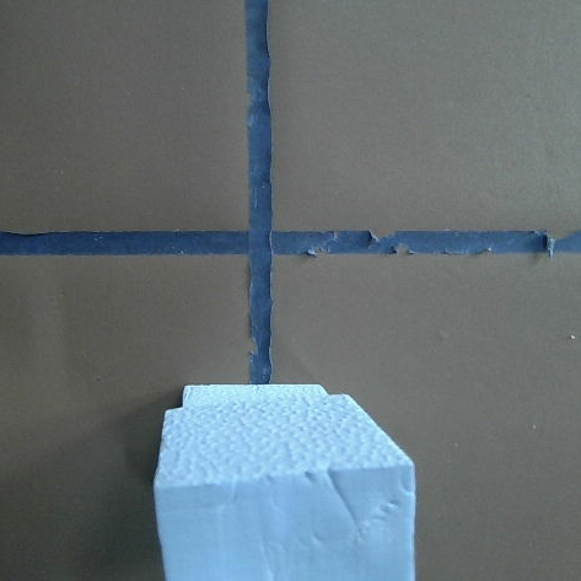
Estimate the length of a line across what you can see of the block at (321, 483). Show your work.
Actual span ≈ 6.8 cm
Edge pixels: (155, 483), (414, 483)
Apparent span = 414 - 155 = 259 px
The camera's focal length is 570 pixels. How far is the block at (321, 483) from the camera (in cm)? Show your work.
Distance = focal length × actual span / apparent span = 570 × 6.8 / 259 = 15.0 cm
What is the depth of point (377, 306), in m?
0.247
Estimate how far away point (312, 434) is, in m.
0.177
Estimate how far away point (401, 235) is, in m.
0.246
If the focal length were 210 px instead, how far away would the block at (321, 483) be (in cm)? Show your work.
Distance = focal length × actual span / apparent span = 210 × 6.8 / 259 = 5.5 cm
